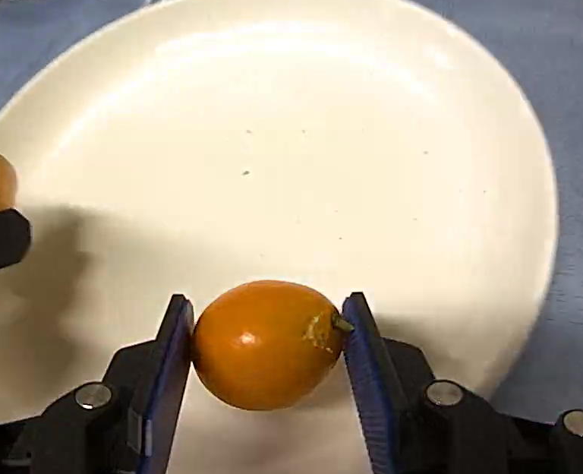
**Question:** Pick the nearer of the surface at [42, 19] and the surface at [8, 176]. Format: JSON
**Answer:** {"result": "surface at [8, 176]"}

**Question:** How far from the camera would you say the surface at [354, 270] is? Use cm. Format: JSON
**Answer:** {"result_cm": 16.9}

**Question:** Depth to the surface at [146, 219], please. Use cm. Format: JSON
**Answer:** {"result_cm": 19.3}

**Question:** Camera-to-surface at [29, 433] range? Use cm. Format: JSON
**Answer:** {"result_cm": 7.2}

